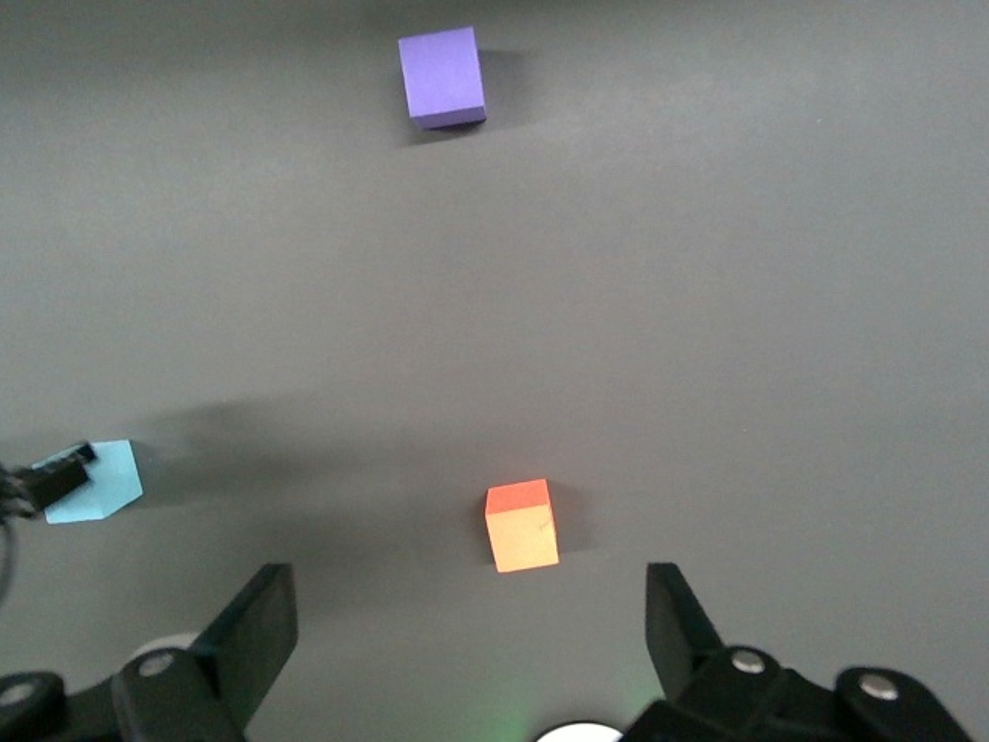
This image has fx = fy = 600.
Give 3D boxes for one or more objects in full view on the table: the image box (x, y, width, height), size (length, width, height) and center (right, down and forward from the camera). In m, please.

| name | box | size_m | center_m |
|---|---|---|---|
| orange cube | [485, 479, 74, 95] | [0.073, 0.063, 0.056] | [0.028, 0.149, 0.596] |

